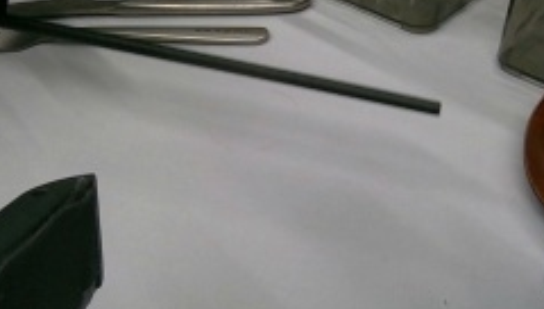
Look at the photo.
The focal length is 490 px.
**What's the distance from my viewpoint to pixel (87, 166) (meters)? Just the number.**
0.203

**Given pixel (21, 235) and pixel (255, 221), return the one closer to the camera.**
pixel (21, 235)

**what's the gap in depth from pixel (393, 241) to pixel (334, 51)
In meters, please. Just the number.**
0.076

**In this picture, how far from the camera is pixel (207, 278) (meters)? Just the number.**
0.160

